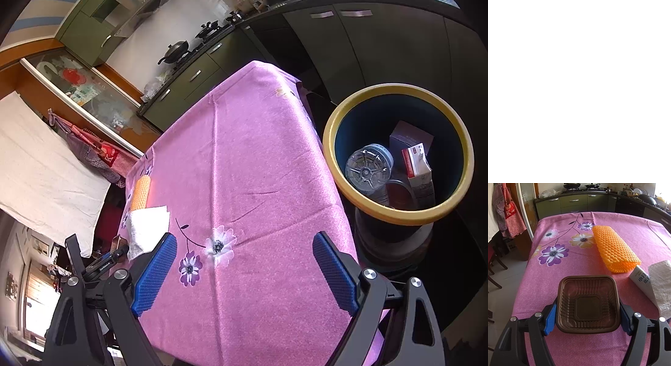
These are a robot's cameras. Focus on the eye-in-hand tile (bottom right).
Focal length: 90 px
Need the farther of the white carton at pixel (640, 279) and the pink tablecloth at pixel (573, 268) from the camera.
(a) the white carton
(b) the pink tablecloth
(b)
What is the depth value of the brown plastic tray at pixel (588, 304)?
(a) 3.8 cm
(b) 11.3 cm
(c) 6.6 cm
(b)
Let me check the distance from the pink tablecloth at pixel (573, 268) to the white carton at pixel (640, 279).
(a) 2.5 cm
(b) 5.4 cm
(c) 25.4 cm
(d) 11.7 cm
(d)
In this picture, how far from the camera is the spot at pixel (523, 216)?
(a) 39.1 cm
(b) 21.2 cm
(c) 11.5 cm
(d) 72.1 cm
(d)
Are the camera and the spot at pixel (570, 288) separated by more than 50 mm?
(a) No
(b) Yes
(b)
